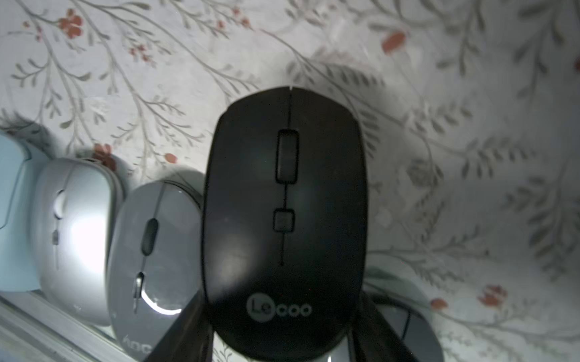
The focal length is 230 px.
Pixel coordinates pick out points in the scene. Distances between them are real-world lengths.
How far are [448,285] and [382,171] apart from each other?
0.07 metres

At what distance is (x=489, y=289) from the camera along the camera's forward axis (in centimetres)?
11.8

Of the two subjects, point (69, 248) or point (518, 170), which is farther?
point (69, 248)

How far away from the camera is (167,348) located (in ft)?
0.20

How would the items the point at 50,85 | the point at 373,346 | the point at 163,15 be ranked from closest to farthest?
the point at 373,346 < the point at 163,15 < the point at 50,85

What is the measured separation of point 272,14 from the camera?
0.353ft

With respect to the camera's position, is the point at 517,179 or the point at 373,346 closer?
the point at 373,346

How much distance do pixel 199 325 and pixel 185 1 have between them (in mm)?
138

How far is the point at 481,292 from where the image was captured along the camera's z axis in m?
0.12

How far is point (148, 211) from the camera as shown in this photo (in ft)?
0.39

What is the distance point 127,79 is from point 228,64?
0.208 ft

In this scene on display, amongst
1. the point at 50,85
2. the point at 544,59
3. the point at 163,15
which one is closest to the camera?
the point at 544,59

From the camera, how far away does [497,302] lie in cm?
11.9

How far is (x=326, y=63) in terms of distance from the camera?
0.355 ft

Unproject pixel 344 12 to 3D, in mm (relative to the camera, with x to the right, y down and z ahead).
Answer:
(25, -73, 103)

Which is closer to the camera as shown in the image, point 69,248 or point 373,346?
point 373,346

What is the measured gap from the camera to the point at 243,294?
7.3cm

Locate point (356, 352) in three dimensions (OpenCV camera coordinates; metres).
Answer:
(0.025, 0.061, 0.089)

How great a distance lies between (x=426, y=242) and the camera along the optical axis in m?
0.12

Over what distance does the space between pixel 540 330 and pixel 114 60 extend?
0.26 metres

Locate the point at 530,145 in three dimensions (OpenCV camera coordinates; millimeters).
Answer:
(106, -15, 102)

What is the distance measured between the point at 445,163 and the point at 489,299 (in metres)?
0.07

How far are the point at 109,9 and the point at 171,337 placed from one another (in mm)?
157
